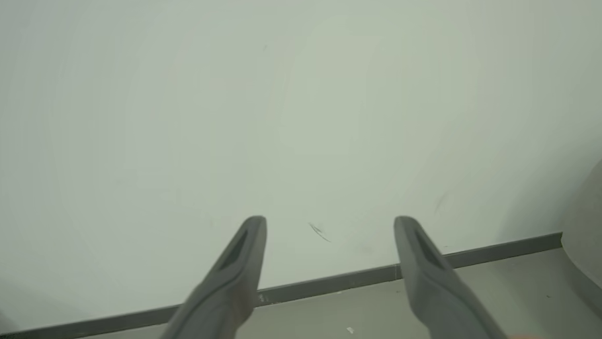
Find the distance between the spot at pixel (36, 140) and the spot at pixel (40, 2). I need it in centimetres. Reply in plain English. Straight-line distance, the spot at pixel (36, 140) to the spot at pixel (40, 2): 21.5 cm.
how far away is the spot at pixel (89, 118) from the camera in this shot
I need it in centimetres. Answer in a sentence. The spot at pixel (89, 118) sits 54.7 cm from the camera.
Along the viewing direction, how far away is the spot at pixel (415, 46) in centimetres? Answer in a sentence. The spot at pixel (415, 46) appears at a camera distance of 50.3 cm.
Does the spot at pixel (36, 140) or the spot at pixel (157, 304) sit farther from the camera? Answer in a sentence. Between the spot at pixel (157, 304) and the spot at pixel (36, 140), the one that lies farther from the camera is the spot at pixel (157, 304).
Can you estimate how far the spot at pixel (196, 134) is from the spot at pixel (16, 15) in centimetres? Answer in a sentence. The Euclidean distance from the spot at pixel (16, 15) to the spot at pixel (196, 134) measures 28.7 cm.
What's the camera's distance to the spot at pixel (16, 15) in centimetres? Answer in a sentence. The camera sees the spot at pixel (16, 15) at a depth of 47.7 cm.
If I'm looking through this camera, how far away is the spot at pixel (40, 2) in centimetres? Answer in a sentence. From where the picture was taken, the spot at pixel (40, 2) is about 47.1 cm away.
